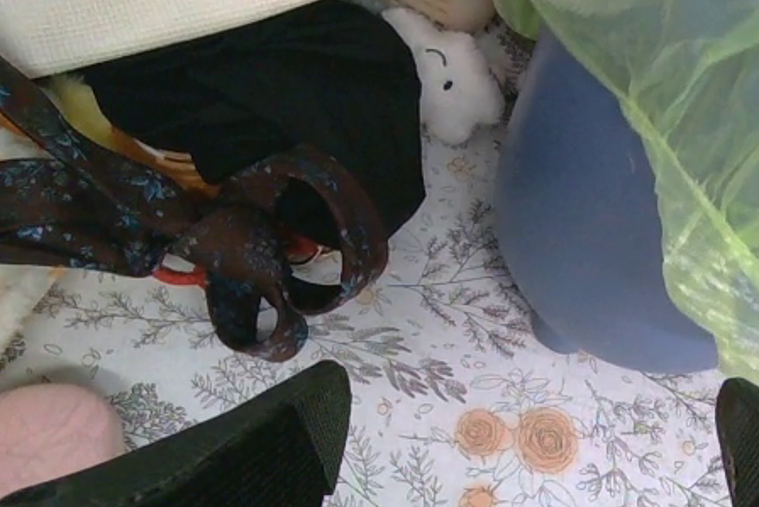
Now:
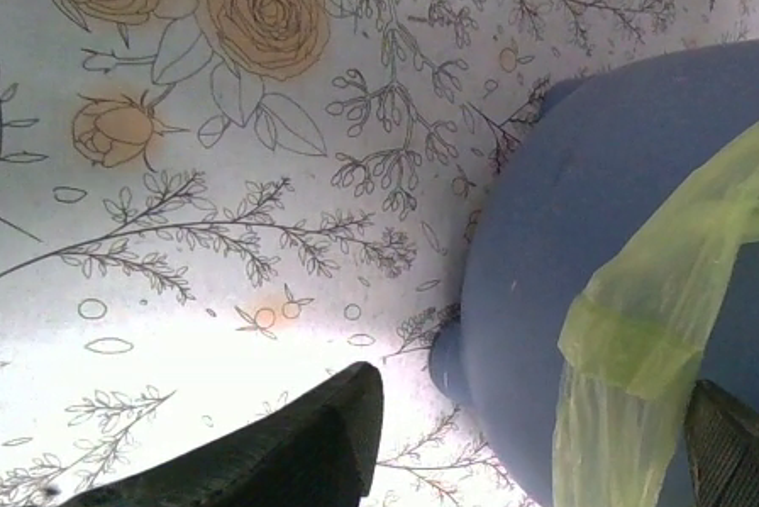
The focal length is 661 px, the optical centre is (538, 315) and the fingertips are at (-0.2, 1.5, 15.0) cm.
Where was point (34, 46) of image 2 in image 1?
[449, 468]
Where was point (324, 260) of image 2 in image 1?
out of view
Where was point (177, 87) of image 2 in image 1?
[503, 481]
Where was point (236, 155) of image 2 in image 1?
out of view
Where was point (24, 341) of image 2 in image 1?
out of view
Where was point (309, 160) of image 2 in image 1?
out of view
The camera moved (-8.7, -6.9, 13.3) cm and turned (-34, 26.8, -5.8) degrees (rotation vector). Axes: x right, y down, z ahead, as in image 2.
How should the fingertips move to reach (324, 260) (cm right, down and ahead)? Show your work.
In image 1: out of view, so can't triangulate
Estimated depth ≈ 22.1 cm
Right of the camera = (x − centre x) × depth ÷ focal length = (324 − 538) × 22.1 ÷ 661 = -7.2 cm
Down from the camera = (y − centre y) × depth ÷ focal length = (260 − 315) × 22.1 ÷ 661 = -1.8 cm
Offset = (right, down, depth) − fingertips = (-7.2, -1.8, 22.1) − (-0.2, 1.5, 15.0) = (-7.0, -3.3, 7.1) cm
Would closing now pinch that exact spot? no
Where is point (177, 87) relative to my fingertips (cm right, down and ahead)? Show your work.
In image 1: (503, 481)
Lens distortion: small
Without the rotation = (503, 481) rotated by (34, -26.8, 5.8) degrees = (143, 37)
Disparity in y = 37 − 87 = -50 px
Pixels from centre = 37 − 315 = -278 px
Depth = (focal length × move down − pixels from centre × move ahead) ÷ disparity = (661 × (-6.9) − (-278) × 13.3) ÷ (-50) = (-4560.9 − (-3697.4)) ÷ (-50) = -863.5 ÷ (-50) = 17.3 cm
Right of the camera = (x − centre x) × depth ÷ focal length = (177 − 538) × 17.3 ÷ 661 = -9.4 cm
Down from the camera = (y − centre y) × depth ÷ focal length = (87 − 315) × 17.3 ÷ 661 = -6.0 cm
Offset = (right, down, depth) − fingertips = (-9.4, -6.0, 17.3) − (-0.2, 1.5, 15.0) = (-9.2, -7.5, 2.3) cm
Would closing now pinch that exact spot? no
